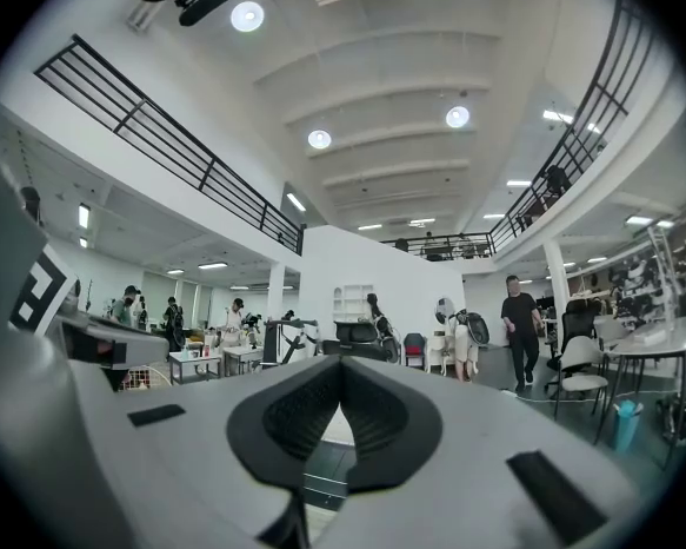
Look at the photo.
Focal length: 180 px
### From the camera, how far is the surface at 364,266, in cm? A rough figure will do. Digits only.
432

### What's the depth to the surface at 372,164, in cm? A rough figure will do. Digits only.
561

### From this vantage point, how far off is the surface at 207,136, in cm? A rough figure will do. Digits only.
221

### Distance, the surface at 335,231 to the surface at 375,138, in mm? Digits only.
3222

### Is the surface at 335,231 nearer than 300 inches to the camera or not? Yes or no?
yes

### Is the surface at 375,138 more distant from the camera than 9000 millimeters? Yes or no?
no

